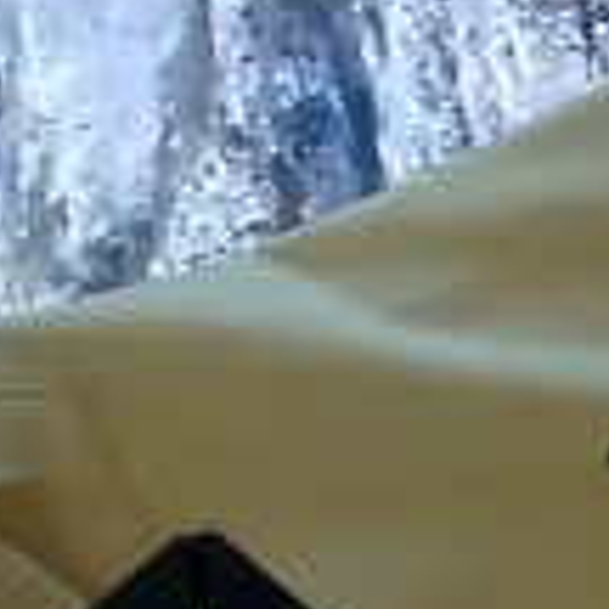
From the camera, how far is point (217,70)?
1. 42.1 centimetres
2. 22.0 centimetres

1.

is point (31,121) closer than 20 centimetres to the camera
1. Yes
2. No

2.

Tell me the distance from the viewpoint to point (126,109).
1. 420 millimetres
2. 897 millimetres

1.

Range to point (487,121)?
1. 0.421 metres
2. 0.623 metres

1.

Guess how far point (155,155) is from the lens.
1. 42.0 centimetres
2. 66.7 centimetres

1.

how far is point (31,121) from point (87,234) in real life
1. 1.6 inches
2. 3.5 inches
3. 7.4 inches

1.

